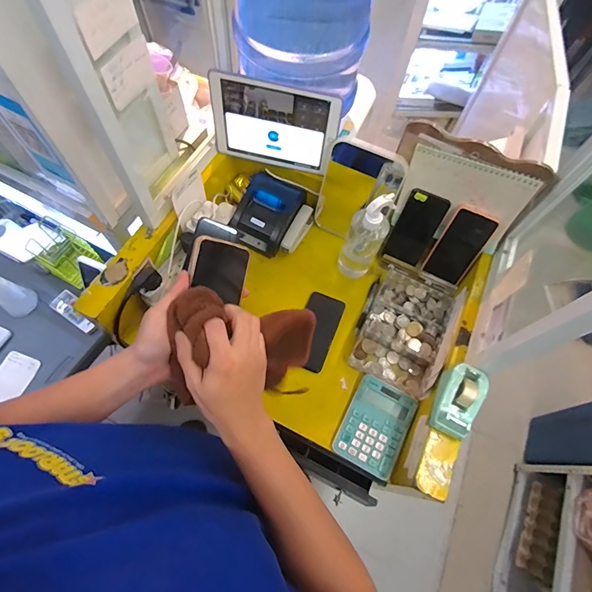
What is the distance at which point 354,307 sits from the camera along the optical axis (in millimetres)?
734

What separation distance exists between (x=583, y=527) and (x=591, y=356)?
78.1cm

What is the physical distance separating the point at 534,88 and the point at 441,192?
102.6 cm

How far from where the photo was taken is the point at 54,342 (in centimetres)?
84.5

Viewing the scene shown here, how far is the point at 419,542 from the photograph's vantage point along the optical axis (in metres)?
1.304

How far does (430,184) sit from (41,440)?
64.7cm

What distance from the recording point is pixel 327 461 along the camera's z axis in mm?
633

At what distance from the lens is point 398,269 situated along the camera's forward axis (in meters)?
0.757

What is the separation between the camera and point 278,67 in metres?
0.663

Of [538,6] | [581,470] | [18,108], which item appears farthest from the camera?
[581,470]

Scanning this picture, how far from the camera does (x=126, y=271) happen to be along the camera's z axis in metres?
0.636

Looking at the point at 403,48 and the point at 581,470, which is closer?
the point at 581,470

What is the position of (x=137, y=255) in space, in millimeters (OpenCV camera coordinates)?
(-283, -72, 648)

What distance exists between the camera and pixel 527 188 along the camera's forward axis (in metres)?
0.569

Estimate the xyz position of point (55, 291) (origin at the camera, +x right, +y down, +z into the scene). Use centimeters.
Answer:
(-59.8, -1.1, 89.9)

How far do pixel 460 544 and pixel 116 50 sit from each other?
182.9cm

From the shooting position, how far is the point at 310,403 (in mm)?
657

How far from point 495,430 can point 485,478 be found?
8.40 inches

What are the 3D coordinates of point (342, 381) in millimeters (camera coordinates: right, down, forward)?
(86, 157, 672)

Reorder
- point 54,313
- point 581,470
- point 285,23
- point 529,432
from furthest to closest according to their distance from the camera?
point 529,432 > point 581,470 > point 54,313 > point 285,23

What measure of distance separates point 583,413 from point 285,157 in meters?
1.257

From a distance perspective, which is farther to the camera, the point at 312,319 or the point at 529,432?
the point at 529,432

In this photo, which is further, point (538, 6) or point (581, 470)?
point (581, 470)
